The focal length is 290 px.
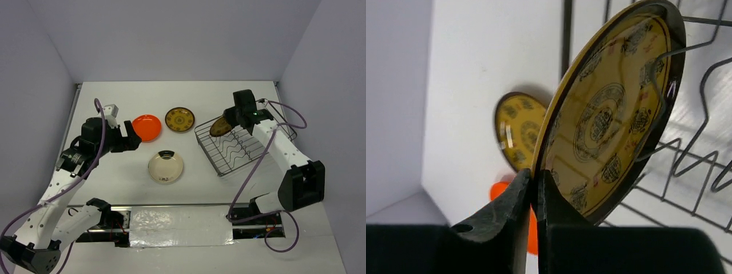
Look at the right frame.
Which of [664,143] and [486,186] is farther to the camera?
[486,186]

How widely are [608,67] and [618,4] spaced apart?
0.440 feet

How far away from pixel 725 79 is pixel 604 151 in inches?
4.82

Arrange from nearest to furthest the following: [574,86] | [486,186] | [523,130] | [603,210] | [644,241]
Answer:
[644,241] < [574,86] < [603,210] < [523,130] < [486,186]

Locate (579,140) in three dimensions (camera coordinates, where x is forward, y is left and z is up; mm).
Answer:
(175, -18, -2)

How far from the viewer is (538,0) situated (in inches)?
12.83

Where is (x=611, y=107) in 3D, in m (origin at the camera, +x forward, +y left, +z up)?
(0.183, -0.040, 0.019)

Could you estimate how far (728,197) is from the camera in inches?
10.37

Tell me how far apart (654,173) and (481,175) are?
14.95 inches

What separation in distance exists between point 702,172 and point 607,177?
0.118 meters

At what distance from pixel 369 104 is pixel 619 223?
494 millimetres

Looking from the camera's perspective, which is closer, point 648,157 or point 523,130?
point 648,157

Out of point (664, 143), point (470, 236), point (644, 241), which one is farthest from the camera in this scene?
point (664, 143)

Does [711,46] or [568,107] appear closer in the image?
[568,107]

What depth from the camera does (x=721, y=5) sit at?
0.702ft

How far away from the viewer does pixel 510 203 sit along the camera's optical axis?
0.313 feet

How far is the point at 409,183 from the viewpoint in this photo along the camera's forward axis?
2.787 ft

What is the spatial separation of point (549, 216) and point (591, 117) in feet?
0.327

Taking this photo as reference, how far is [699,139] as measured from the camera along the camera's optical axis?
0.856ft

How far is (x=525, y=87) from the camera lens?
0.396 m

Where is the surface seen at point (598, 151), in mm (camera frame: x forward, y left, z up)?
(194, -34, -10)

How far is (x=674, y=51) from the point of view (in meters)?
0.192

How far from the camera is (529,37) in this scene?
1.168ft
